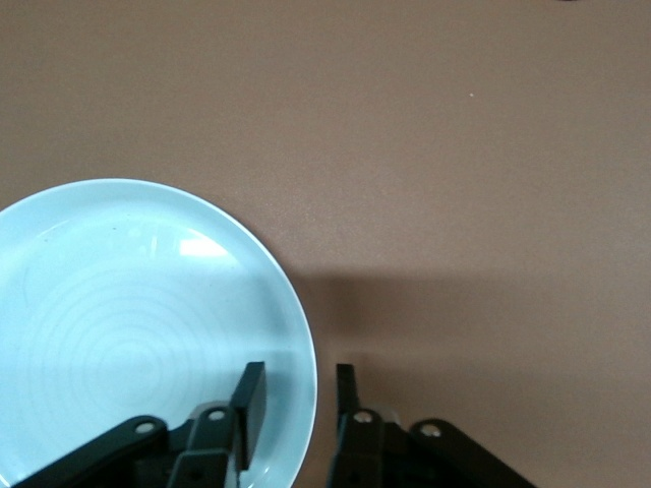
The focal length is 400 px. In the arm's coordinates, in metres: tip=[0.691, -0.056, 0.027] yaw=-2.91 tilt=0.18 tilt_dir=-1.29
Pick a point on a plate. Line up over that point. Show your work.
Plate: at (140, 299)
Spot straight below the gripper: (305, 376)
Offset right in the image ≈ -0.081 m
Offset up in the image ≈ 0.037 m
Image right, in the arm's axes = (cos(yaw), sin(yaw)) = (cos(-2.91), sin(-2.91)) = (-0.973, -0.230)
Image up, in the arm's axes = (-sin(yaw), cos(yaw)) = (0.230, -0.973)
Move = offset right × image right + offset up × image up = -0.081 × (-0.973, -0.230) + 0.037 × (0.230, -0.973) = (0.087, -0.017) m
New position = tip + move = (0.691, -0.056) + (0.087, -0.017) = (0.778, -0.073) m
Length of the move = √(0.087² + (-0.017)²) = 0.089 m
Lined up before moving (within 0.02 m)? 0.089 ≥ 0.02, so no
